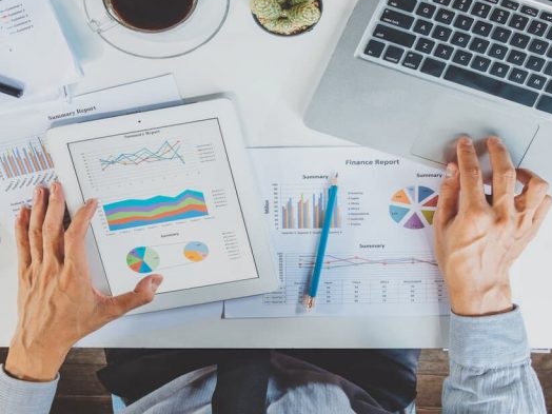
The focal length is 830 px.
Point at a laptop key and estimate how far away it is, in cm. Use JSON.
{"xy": [490, 85], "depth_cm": 83.3}
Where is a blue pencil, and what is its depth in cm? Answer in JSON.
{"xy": [322, 244], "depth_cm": 87.7}
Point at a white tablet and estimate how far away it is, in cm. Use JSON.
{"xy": [169, 202], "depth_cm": 87.4}
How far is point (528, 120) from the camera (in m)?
0.84
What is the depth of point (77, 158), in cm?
87.3
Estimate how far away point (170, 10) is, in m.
0.82
